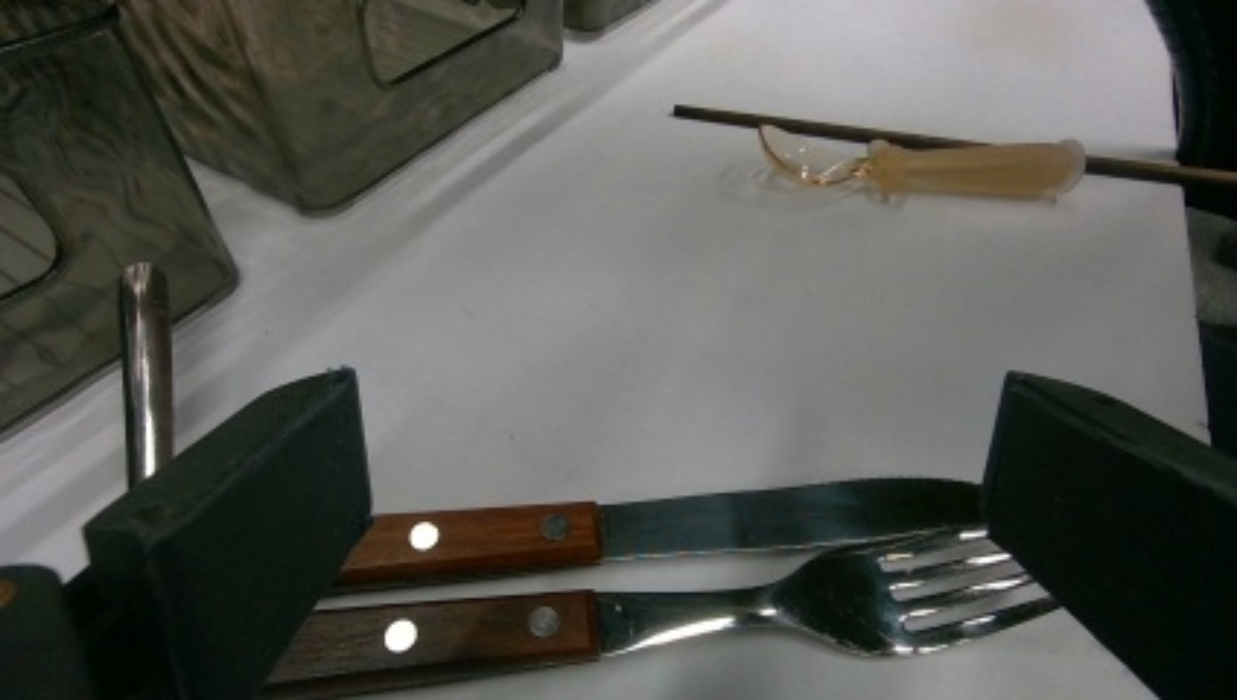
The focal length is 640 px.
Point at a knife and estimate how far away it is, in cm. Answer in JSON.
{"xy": [657, 523], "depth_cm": 14.2}
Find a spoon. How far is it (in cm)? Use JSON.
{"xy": [935, 164], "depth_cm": 23.9}
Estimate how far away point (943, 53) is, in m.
0.337
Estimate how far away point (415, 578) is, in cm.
13.0
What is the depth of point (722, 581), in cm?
13.9
